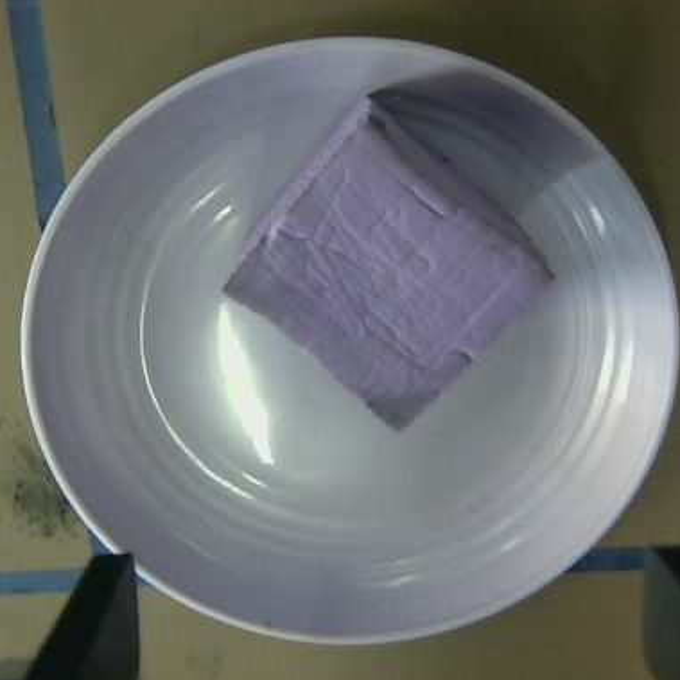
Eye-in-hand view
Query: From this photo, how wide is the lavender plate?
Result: about 19.7 cm
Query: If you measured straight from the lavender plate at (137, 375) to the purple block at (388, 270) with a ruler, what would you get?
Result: about 10.5 cm
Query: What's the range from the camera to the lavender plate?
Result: about 27.5 cm
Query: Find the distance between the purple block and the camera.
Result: about 21.4 cm
